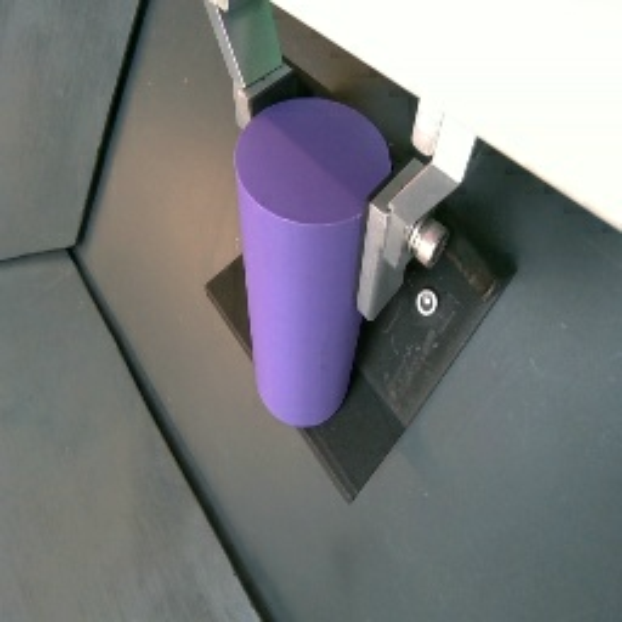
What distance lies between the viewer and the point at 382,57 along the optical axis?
0.242ft

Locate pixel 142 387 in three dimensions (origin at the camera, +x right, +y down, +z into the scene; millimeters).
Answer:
(-138, 49, 322)

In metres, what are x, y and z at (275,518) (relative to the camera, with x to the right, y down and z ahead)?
(-0.019, 0.104, 0.253)

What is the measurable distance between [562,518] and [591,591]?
0.024m

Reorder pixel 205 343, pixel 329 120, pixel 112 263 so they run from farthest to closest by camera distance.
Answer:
1. pixel 112 263
2. pixel 205 343
3. pixel 329 120

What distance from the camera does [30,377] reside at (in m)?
0.316

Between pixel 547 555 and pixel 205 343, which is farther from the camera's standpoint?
pixel 205 343

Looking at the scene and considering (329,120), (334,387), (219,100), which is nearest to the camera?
(329,120)

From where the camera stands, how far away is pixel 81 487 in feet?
0.931

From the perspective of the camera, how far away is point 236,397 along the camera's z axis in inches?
10.38

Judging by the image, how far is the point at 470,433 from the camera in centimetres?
18.3

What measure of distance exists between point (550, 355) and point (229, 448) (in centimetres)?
20.2

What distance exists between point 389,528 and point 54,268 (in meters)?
0.342

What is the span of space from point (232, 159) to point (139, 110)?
4.08 inches

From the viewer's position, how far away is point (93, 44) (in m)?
0.287

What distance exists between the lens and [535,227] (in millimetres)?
163

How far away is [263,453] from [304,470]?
0.107 feet

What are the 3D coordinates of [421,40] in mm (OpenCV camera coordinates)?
(21, -36, 67)

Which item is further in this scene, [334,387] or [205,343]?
[205,343]

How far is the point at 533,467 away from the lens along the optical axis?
0.170 meters

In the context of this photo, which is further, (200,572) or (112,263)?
(112,263)

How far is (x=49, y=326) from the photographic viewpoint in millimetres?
333

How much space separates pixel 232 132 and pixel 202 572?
227 millimetres
